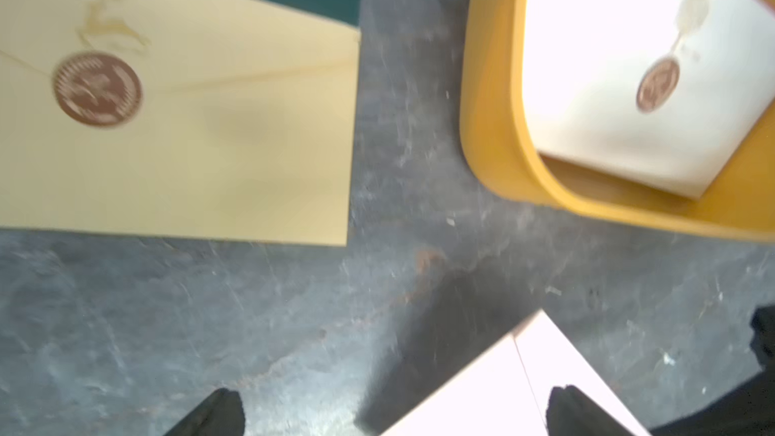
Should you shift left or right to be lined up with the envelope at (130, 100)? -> left
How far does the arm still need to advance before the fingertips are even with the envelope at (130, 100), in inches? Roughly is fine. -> 3 inches
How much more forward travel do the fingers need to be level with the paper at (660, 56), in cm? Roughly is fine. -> 15 centimetres
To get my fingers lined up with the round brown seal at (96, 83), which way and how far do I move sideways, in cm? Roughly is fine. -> left 12 centimetres
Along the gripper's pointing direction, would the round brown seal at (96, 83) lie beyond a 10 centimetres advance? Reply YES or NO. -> NO
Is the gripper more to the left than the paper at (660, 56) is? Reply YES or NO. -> YES
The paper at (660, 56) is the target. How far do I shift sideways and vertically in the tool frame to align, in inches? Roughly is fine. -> right 6 inches, up 3 inches
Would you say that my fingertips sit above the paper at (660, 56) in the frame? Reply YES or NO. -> NO
